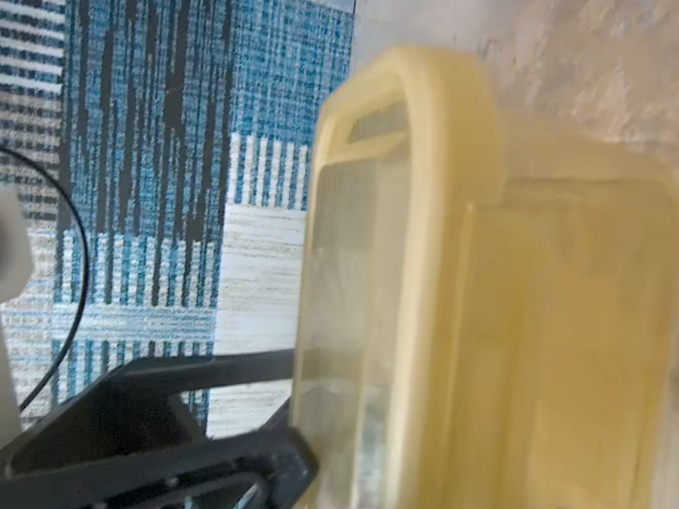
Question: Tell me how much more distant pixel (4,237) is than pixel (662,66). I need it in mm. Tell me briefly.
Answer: By about 58 mm.

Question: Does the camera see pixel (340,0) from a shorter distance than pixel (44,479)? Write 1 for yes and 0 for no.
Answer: 0

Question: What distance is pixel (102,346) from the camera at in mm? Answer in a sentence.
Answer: That's 602 mm.

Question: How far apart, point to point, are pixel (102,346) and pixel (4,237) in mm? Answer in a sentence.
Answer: It comes to 460 mm.

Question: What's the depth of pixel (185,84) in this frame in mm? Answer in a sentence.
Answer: The camera is 568 mm from pixel (185,84).

